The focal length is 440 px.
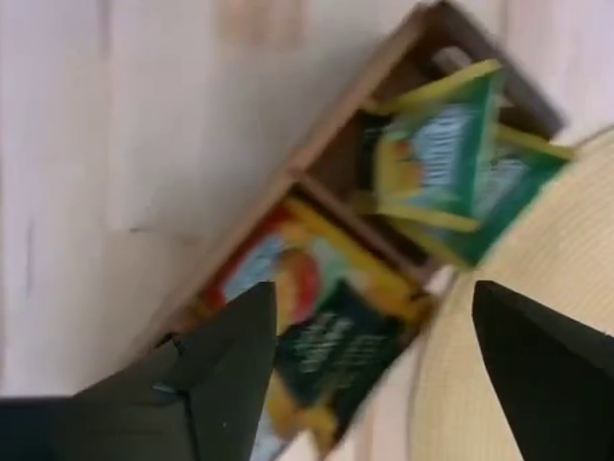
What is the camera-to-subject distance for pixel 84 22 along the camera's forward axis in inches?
8.01

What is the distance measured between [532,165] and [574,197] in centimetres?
9.4

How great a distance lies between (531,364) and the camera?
7.7 cm

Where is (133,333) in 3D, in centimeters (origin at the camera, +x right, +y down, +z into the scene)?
(-8.6, 5.1, 22.5)

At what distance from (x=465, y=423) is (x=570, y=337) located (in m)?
0.199

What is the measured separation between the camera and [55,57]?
20.5 centimetres

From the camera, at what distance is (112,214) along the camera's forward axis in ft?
0.710

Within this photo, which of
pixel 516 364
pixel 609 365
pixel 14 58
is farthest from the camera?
pixel 14 58

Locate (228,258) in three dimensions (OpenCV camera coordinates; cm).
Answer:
(-3.0, 1.1, 17.5)

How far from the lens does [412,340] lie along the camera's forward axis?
0.484 feet

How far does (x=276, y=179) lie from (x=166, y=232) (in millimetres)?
80

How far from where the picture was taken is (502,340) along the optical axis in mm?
87

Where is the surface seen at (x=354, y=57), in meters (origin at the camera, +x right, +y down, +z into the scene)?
(0.024, -0.085, 0.212)

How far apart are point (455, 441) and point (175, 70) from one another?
9.69 inches

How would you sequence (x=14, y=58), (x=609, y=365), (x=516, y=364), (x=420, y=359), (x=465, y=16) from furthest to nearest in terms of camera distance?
(x=420, y=359)
(x=14, y=58)
(x=465, y=16)
(x=516, y=364)
(x=609, y=365)

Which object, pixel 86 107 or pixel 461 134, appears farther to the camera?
pixel 86 107

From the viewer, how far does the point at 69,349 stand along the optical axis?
22.5 centimetres

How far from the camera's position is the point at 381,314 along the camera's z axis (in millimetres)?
148

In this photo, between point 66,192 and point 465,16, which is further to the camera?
point 66,192

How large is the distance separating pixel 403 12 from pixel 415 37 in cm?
6.0

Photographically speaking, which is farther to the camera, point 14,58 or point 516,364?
point 14,58

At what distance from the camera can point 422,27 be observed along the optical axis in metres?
0.159

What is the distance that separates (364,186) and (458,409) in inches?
5.60
